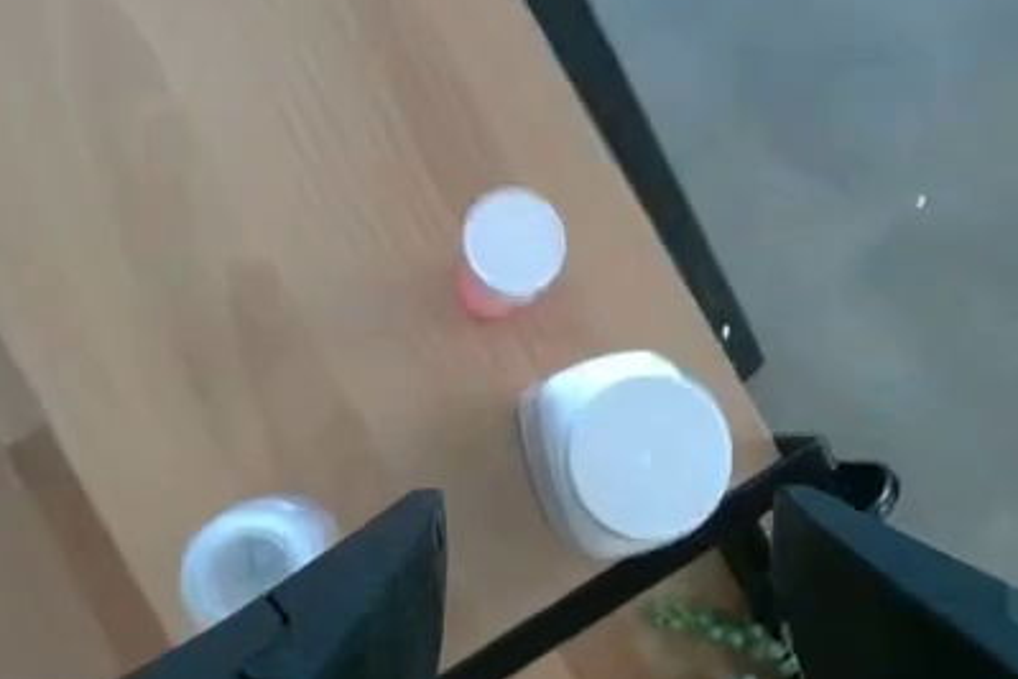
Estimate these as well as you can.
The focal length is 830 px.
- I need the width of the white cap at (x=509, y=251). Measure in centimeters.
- 2.7 cm or so.
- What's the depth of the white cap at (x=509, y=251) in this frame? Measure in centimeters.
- Approximately 20.9 cm.
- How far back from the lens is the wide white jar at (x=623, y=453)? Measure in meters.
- 0.184 m.
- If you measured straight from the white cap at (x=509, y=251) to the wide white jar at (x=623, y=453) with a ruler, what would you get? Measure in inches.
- Just about 2.4 in.
